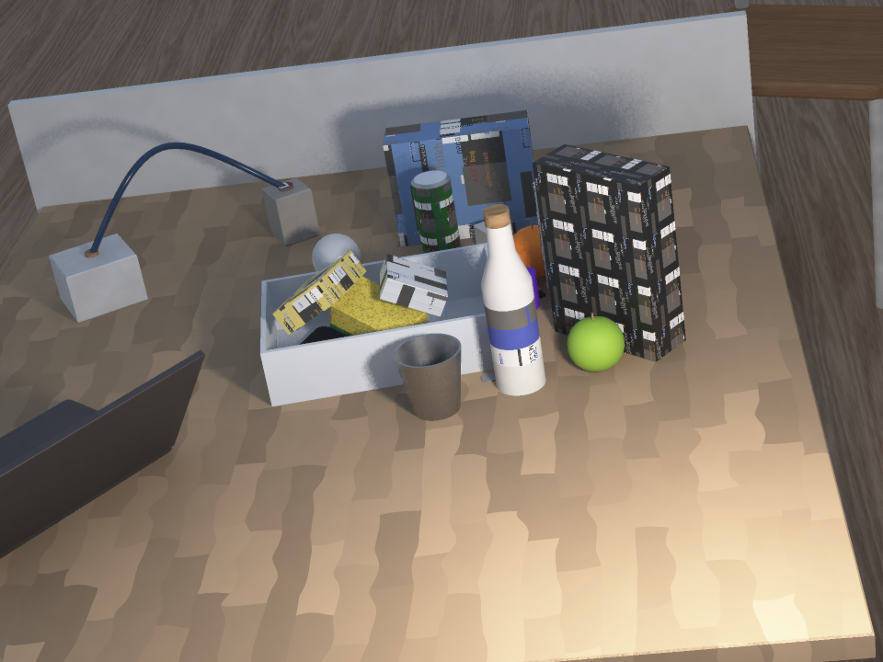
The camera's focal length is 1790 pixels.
### What's the length of the vector from point (x=764, y=361) to the box at (x=612, y=245) in metres? A rough figure will do.
0.2

### Give the depth of the box at (x=612, y=245) relative to the camera. (in metres) A rough figure will do.
2.1

### Tell which is farther away: point (x=764, y=361) or point (x=65, y=279).
point (x=65, y=279)

### Can you see whether the bottle at (x=510, y=310) or point (x=119, y=146) is farther from the camera?
point (x=119, y=146)

### Camera-to-point (x=599, y=602) range in metres? A rough figure will do.
1.8

### Estimate depth: point (x=308, y=364). (in metres) A rough figure will do.
2.2

### Depth reading at point (x=703, y=145) in metres? A rough figure will do.
2.7

